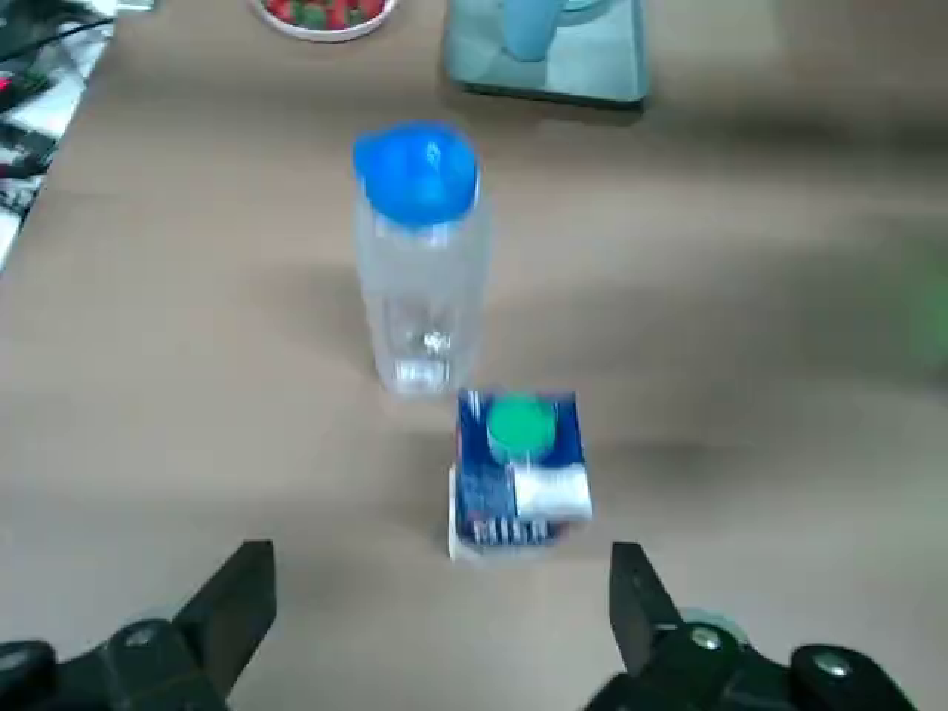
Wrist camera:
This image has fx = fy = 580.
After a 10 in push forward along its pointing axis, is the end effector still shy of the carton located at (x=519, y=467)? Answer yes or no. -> no
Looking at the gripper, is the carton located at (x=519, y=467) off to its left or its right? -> right
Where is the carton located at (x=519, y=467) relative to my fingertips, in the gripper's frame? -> right by 1.1 in, down by 0.9 in, forward by 5.8 in
